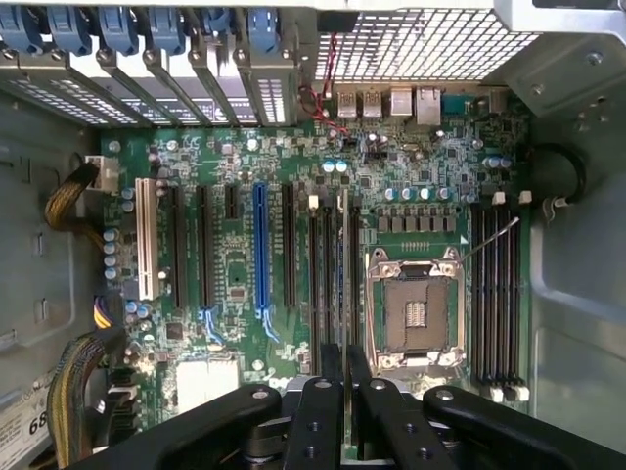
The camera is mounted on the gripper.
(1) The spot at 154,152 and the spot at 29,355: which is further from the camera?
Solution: The spot at 154,152.
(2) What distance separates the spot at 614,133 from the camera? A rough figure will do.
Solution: 219 millimetres.
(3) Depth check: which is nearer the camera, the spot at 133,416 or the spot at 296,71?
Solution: The spot at 296,71.
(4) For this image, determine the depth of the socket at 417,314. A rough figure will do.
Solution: 294 millimetres.
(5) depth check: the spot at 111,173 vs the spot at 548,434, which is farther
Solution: The spot at 111,173.
